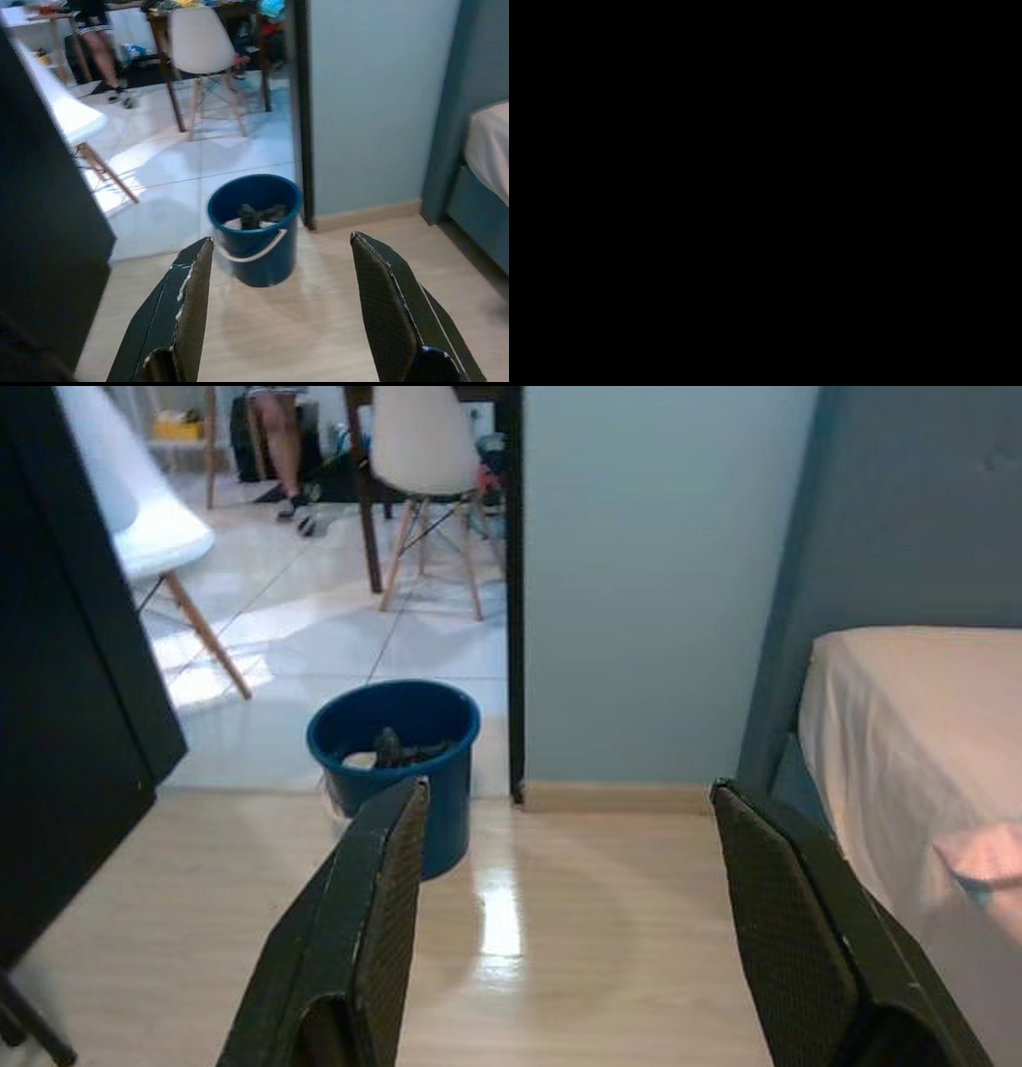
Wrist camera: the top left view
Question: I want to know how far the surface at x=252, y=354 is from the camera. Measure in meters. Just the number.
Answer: 0.860

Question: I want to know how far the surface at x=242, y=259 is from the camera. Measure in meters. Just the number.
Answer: 0.977

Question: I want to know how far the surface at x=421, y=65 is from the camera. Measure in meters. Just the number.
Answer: 0.914

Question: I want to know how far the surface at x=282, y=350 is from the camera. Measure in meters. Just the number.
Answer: 0.856

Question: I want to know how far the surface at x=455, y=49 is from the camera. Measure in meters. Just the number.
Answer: 0.881

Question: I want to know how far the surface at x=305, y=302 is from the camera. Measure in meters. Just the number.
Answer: 0.955

